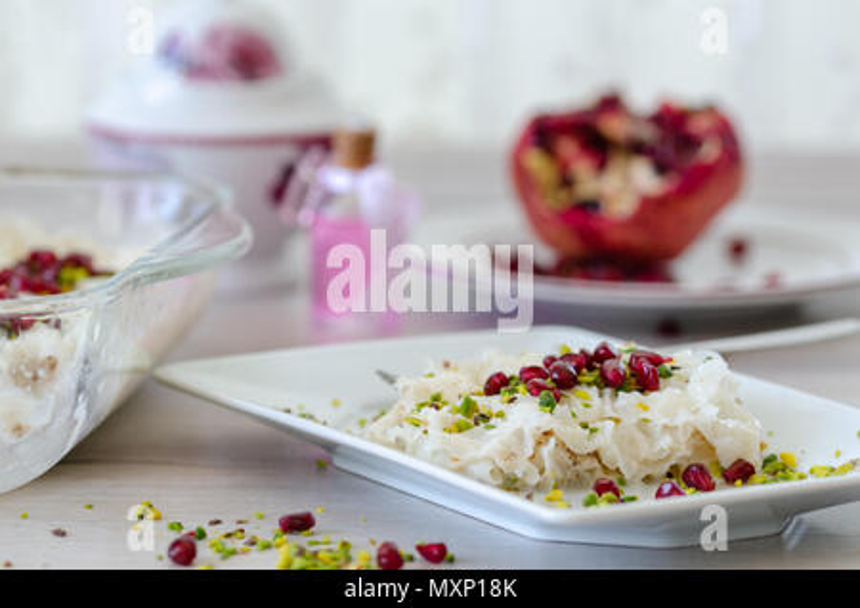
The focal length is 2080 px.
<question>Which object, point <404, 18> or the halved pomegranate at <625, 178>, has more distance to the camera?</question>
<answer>point <404, 18></answer>
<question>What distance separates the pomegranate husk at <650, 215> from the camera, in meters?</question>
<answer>0.861 meters</answer>
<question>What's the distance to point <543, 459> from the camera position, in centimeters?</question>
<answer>60.9 centimeters</answer>
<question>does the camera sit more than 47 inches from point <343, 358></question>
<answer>no</answer>
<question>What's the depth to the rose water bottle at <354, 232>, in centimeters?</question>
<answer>82.9 centimeters</answer>
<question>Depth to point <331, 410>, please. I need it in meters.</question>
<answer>0.680 meters</answer>
